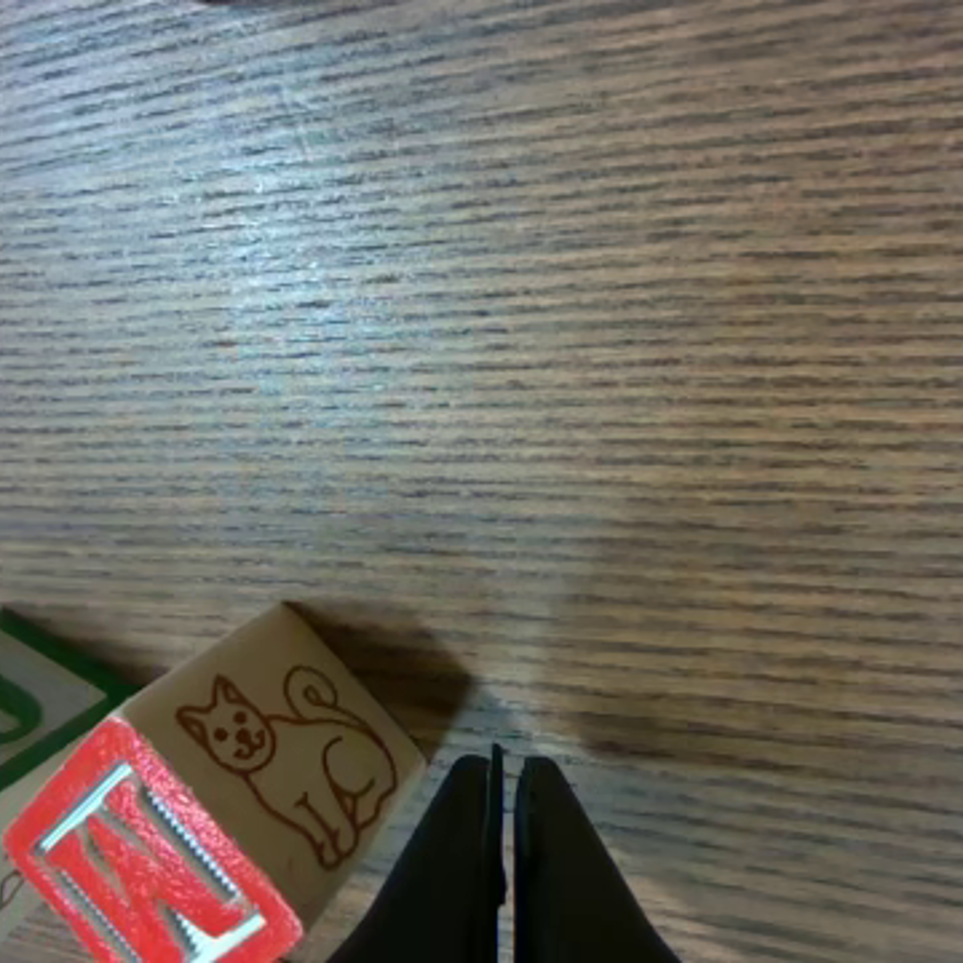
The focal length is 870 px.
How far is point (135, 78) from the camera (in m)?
0.101
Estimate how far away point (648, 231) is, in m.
0.086
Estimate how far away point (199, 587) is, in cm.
11.7
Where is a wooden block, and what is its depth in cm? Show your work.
Position in the image: (191, 838)
Endpoints: (124, 704), (315, 917)
Apparent size = √((315 − 124)² + (917 − 704)²) = 286 px
True size ≈ 2.8 cm
Distance = focal length × true size ÷ apparent size = 870 × 2.8 ÷ 286 = 8.5 cm
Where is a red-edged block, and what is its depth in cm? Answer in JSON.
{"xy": [121, 851], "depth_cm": 8.7}
